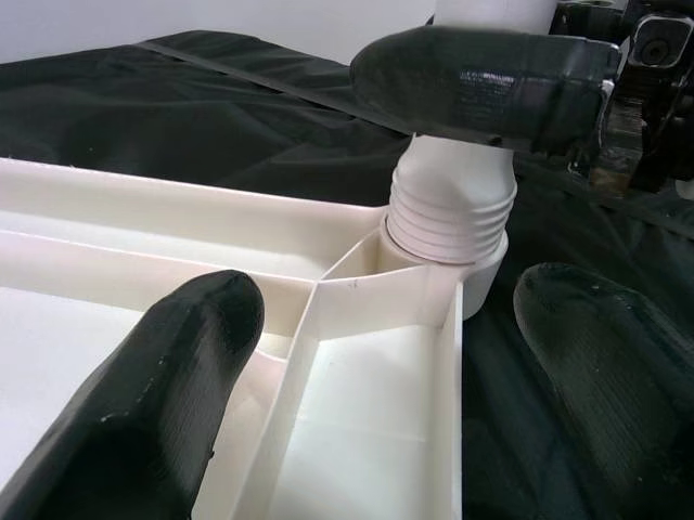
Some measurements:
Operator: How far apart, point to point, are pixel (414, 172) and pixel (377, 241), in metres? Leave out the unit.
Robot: 0.046
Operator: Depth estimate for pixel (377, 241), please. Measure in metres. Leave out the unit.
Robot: 0.216
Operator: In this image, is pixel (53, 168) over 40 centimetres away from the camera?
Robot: No
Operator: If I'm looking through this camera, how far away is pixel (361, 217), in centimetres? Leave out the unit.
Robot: 22.4
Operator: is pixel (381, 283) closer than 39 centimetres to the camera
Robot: Yes
